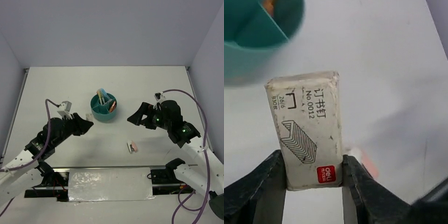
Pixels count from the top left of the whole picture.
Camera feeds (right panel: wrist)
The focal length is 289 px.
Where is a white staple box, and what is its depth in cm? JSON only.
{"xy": [307, 126], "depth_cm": 13.1}
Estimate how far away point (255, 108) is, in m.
0.339
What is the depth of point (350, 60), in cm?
46.5
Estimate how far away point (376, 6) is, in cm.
55.4
